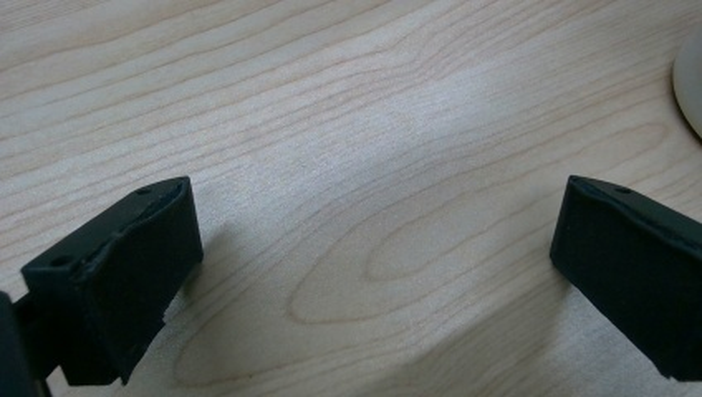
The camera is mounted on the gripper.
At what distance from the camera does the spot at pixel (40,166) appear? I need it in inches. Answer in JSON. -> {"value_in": 4.1}
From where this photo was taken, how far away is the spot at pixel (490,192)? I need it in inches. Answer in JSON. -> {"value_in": 4.1}
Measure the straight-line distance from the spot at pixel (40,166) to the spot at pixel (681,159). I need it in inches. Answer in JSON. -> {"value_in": 7.6}
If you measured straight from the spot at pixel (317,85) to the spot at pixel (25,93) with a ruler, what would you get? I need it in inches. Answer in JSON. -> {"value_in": 3.7}
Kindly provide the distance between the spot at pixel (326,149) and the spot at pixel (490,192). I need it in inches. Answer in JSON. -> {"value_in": 2.0}
